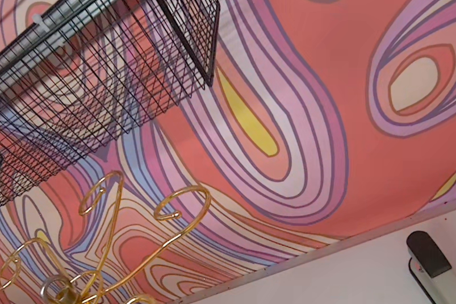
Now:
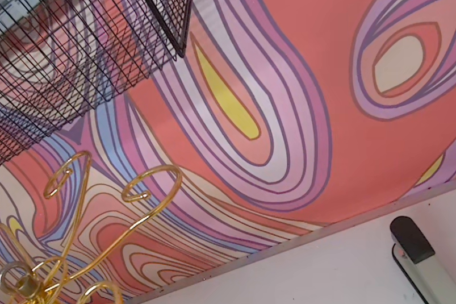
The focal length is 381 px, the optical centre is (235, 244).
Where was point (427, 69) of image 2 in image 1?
[442, 88]
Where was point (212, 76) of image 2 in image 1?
[233, 98]
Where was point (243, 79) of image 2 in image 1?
[263, 100]
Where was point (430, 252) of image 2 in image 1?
[446, 266]
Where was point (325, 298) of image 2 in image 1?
out of view
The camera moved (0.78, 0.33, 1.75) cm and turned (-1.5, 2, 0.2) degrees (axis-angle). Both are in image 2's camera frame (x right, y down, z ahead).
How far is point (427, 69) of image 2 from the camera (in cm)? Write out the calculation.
In image 1: (442, 88)
Lens distortion: small, but non-square pixels can throw off triangulation
Depth ≈ 45.2 cm
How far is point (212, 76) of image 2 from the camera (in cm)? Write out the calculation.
In image 1: (233, 98)
Lens distortion: small, but non-square pixels can throw off triangulation
Depth ≈ 47.5 cm
